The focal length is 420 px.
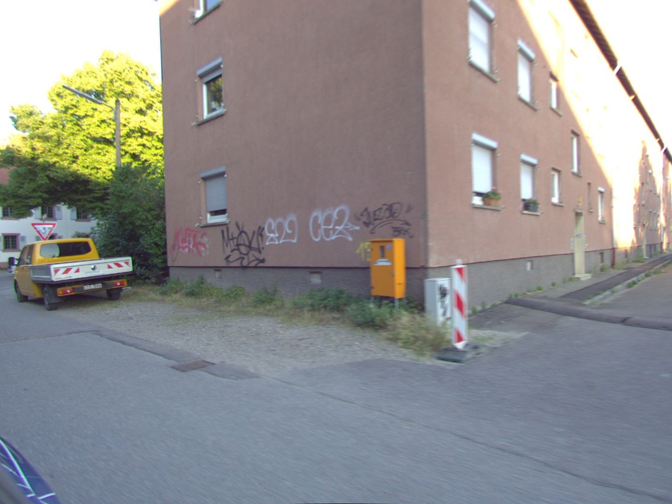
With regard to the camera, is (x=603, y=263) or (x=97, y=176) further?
(x=97, y=176)

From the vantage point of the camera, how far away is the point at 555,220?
40.0 feet

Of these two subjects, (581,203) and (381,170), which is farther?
(581,203)

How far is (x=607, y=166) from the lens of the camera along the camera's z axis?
1848cm

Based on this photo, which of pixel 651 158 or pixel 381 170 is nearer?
pixel 381 170

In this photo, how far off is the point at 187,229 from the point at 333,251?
5.79 metres

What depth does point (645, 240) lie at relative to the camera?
2769cm

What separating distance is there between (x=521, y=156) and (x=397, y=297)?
575 centimetres

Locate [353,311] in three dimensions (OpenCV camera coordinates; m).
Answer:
(0.32, 1.06, 7.63)

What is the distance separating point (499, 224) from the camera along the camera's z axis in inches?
357

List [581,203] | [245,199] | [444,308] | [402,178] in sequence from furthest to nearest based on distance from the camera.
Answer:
1. [581,203]
2. [245,199]
3. [402,178]
4. [444,308]

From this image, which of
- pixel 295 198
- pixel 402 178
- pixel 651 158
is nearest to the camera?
pixel 402 178

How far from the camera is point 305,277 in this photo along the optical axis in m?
9.01

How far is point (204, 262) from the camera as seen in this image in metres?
11.7

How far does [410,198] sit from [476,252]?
200cm

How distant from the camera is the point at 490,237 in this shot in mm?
8717

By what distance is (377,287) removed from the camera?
7111 mm

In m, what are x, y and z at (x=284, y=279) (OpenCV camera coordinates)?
(-1.17, 0.60, 9.50)

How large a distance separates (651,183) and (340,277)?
32985 mm

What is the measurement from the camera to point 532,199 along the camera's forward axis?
10514 mm

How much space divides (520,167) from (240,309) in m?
7.50

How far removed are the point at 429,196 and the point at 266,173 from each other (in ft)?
14.1

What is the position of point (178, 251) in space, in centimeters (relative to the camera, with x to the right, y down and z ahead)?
(-471, -1, 1264)
